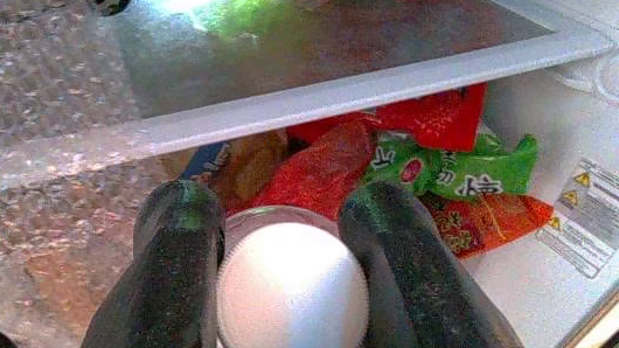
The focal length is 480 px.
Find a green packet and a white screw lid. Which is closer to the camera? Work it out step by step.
Green packet: at (485, 171), depth ≈ 43.4 cm
White screw lid: at (293, 285), depth ≈ 7.8 cm
Compare the depths: 7.8 < 43.4
Closer: white screw lid
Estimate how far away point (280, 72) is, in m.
0.37
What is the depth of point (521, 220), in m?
0.50
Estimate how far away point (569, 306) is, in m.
0.52
